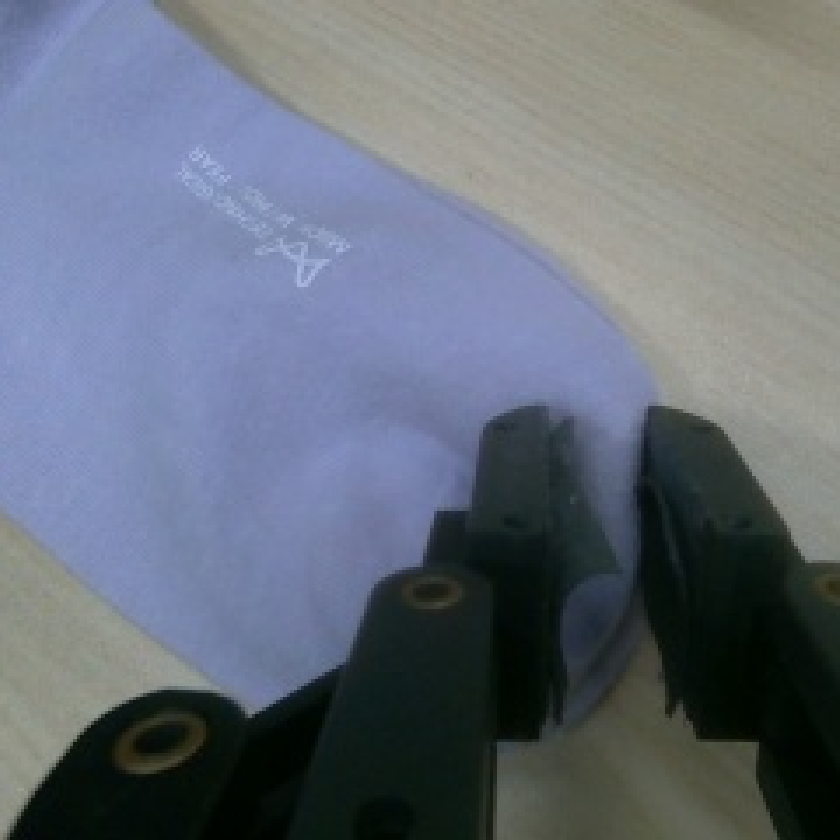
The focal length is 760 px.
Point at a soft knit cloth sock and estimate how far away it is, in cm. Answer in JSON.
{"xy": [201, 334], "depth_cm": 11.2}
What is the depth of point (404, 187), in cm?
12.8
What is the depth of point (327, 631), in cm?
9.8
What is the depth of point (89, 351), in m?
0.118
